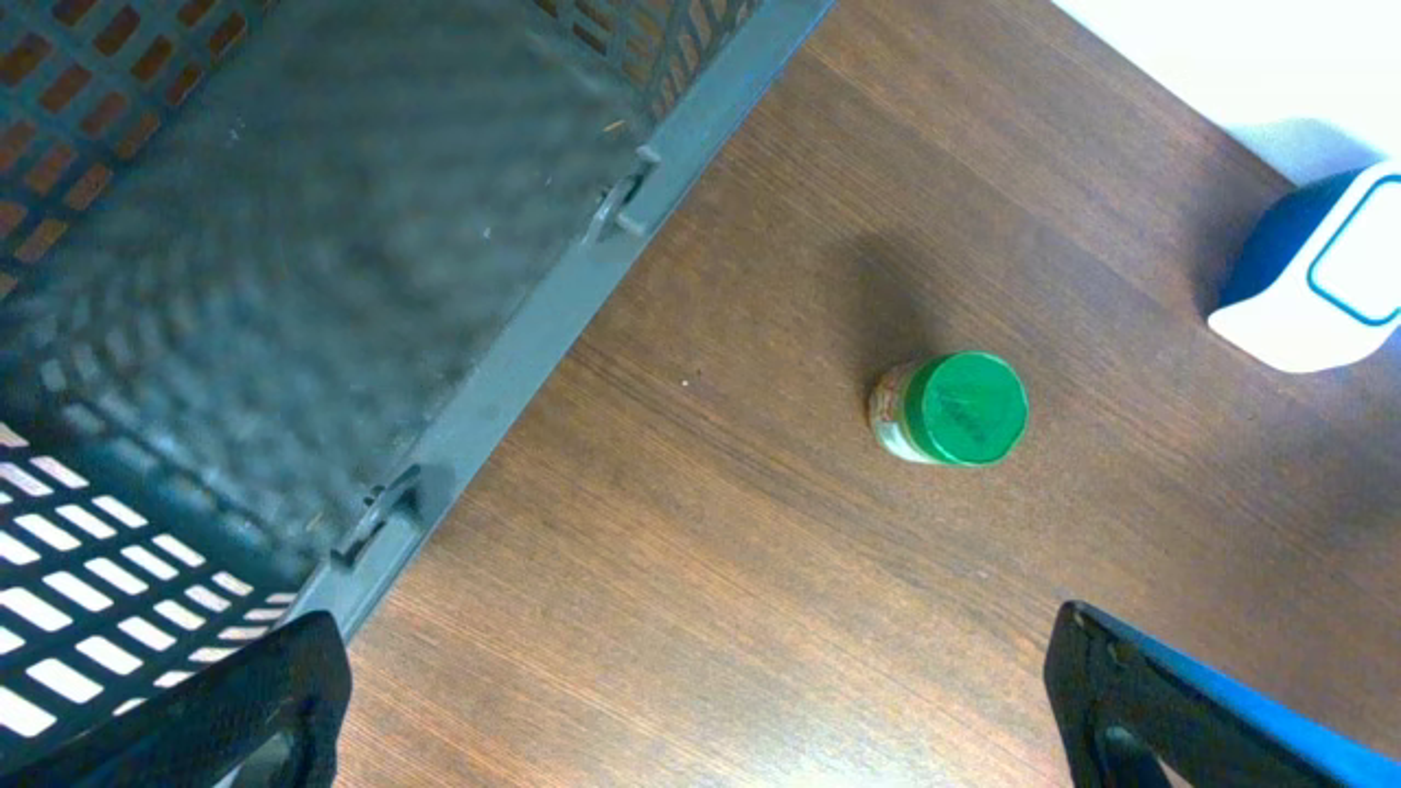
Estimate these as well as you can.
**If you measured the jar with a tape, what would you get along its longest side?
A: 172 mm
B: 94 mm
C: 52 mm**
B

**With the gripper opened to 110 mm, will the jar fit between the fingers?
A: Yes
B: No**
A

